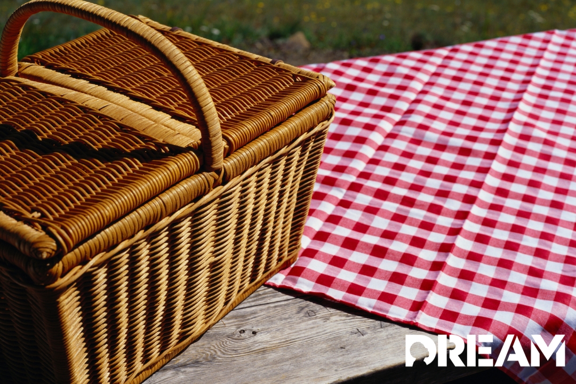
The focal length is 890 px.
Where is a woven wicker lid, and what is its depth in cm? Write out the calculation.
Pixel: (217, 67)
Edges: (24, 58), (324, 95)
Span in pixels = sqrt((324 - 24)^2 + (95 - 58)^2) = 302 px
Real span: about 29.0 cm
Distance from the camera = focal length * real span / span in pixels = 890 * 29.0 / 302 = 85.5 cm
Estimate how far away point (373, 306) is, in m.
0.954
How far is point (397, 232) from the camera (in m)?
1.069
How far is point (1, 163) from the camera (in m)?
0.715
